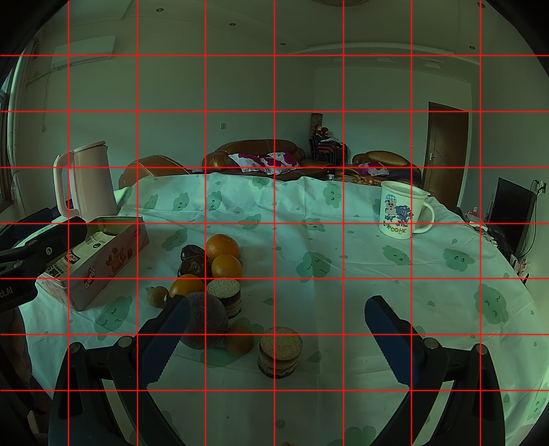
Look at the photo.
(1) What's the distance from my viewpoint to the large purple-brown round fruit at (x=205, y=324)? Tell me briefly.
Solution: Roughly 0.147 m.
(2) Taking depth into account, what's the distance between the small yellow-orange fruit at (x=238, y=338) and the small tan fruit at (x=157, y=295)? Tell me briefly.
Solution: Looks like 0.105 m.
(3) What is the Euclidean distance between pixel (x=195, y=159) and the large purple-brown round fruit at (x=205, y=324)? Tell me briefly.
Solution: 2.896 m
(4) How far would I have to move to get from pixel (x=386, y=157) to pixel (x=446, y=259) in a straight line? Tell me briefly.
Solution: Approximately 3.803 m.
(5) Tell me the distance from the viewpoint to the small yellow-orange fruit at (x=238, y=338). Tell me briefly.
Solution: The camera is 0.157 m from the small yellow-orange fruit at (x=238, y=338).
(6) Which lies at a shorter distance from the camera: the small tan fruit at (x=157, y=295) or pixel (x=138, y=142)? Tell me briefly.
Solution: The small tan fruit at (x=157, y=295).
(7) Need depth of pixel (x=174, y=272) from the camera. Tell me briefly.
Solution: Estimated at 0.261 m.
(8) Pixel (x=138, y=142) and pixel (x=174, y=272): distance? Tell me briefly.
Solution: I get 2.493 m.
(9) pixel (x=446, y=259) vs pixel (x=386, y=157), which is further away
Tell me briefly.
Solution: I think pixel (x=386, y=157).
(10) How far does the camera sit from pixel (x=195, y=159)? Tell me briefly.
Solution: That's 2.597 m.
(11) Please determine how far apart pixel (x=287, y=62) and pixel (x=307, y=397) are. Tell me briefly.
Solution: Approximately 4.695 m.
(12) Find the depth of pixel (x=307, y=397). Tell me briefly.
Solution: Around 0.124 m.
